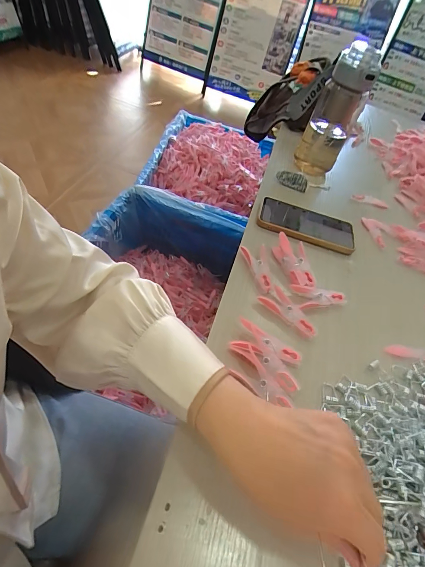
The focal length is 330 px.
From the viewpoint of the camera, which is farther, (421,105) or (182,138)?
(421,105)

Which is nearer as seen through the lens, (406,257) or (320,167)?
(406,257)

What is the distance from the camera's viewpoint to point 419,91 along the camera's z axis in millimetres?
2148

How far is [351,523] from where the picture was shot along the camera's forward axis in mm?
197

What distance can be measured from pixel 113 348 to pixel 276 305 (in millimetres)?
203

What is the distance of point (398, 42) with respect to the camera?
203.8cm

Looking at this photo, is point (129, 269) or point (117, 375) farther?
point (129, 269)

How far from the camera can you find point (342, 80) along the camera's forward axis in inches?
21.71

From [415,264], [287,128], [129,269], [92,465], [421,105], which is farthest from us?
[421,105]

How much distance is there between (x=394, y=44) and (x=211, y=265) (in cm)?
196.4

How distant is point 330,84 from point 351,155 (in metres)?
0.260

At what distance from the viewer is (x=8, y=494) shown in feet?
0.931

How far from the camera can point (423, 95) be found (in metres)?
2.131

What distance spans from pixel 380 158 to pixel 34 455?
2.872 feet

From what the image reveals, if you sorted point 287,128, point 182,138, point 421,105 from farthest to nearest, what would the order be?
point 421,105 → point 182,138 → point 287,128

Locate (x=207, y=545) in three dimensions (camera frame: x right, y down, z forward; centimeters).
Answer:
(-0.3, 19.8, 25.0)

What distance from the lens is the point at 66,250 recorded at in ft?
0.968

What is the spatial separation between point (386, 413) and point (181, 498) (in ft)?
0.732

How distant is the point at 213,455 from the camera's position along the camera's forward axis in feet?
0.956

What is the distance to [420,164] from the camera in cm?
73.7

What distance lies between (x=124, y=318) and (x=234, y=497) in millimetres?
177

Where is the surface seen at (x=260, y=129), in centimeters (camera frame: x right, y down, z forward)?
(12.8, -40.9, 87.8)

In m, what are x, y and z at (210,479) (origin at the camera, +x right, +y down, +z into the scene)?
(-0.001, 0.166, 0.281)
